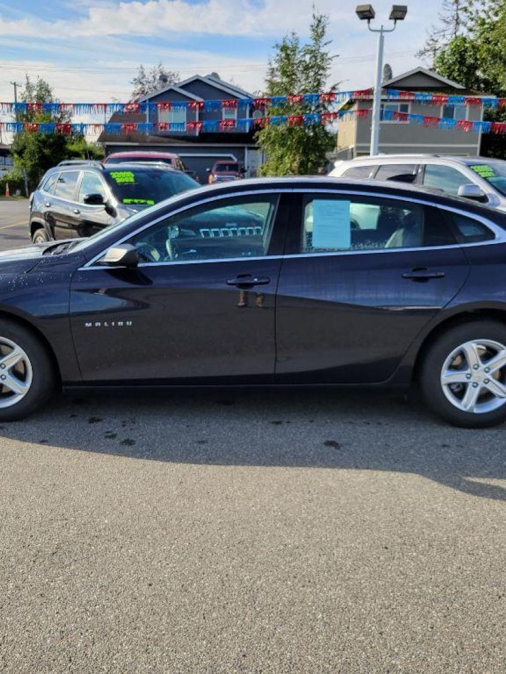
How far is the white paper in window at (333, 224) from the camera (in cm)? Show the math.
Opposite edges: (331, 199), (331, 250)
Actual size ≈ 33.2 cm
Apparent size = 250 - 199 = 51 px
Focal length ≈ 680 px
Depth = focal length · actual size / apparent size = 680 · 33.2 / 51 = 442.7 cm
